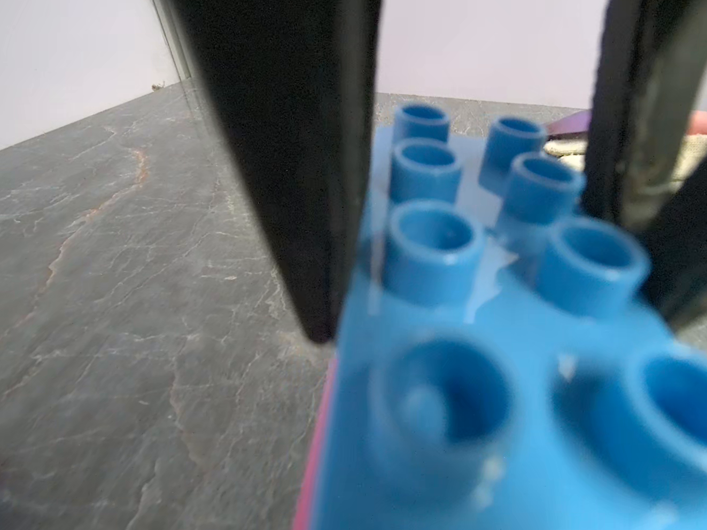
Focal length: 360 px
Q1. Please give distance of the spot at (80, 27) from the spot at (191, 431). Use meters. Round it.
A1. 0.48 m

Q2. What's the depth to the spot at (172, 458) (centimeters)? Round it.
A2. 13 cm

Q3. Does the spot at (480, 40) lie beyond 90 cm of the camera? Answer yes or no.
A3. no

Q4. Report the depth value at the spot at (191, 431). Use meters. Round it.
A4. 0.14 m

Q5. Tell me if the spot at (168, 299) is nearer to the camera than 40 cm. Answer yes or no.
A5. yes

